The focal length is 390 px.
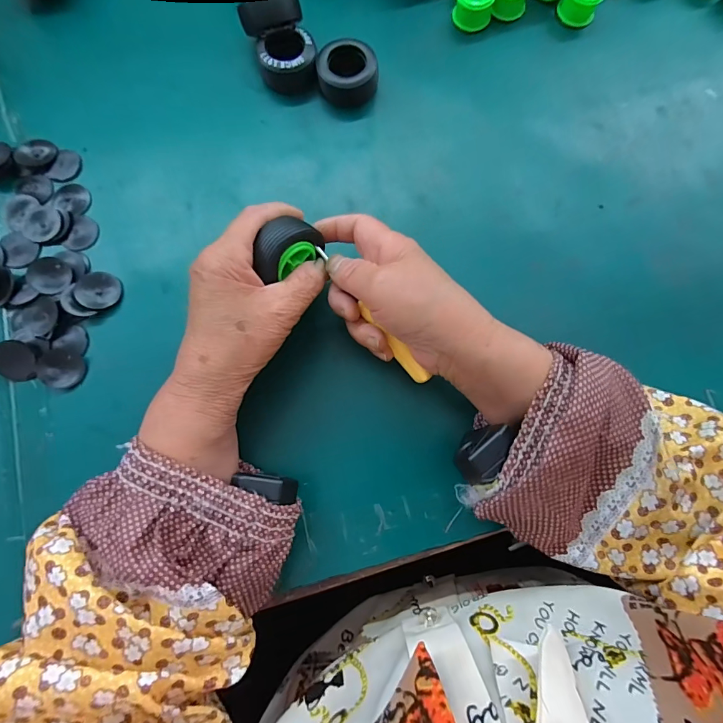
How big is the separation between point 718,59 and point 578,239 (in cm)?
24.1

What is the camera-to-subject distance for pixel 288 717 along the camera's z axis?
21.3 centimetres

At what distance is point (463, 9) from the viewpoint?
1.103ft

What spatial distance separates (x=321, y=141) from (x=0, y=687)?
0.36 meters

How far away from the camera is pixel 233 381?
0.740ft

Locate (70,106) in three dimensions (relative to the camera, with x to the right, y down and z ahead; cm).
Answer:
(-24.4, -21.6, 34.5)

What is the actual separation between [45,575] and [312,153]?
1.029 feet

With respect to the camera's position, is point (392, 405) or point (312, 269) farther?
point (392, 405)

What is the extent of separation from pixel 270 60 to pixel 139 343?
0.24 metres

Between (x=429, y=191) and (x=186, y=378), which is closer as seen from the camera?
(x=186, y=378)

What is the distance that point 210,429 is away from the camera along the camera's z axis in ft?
0.74

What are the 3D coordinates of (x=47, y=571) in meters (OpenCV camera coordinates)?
(-0.141, 0.095, 0.189)

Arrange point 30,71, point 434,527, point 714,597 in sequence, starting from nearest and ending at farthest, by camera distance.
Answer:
point 714,597
point 434,527
point 30,71

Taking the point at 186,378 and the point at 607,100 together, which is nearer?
the point at 186,378

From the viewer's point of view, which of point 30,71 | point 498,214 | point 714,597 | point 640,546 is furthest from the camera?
point 30,71

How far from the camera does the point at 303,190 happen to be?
31.1 centimetres

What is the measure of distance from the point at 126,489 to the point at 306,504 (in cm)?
10.3

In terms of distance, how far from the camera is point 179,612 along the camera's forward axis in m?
0.19

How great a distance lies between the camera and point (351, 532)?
25.6 cm

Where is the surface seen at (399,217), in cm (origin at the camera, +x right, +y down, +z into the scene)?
(3.1, -11.3, 30.6)

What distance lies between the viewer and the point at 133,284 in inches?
11.90

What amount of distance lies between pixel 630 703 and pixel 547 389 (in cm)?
13.5

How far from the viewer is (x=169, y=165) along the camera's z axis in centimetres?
32.3
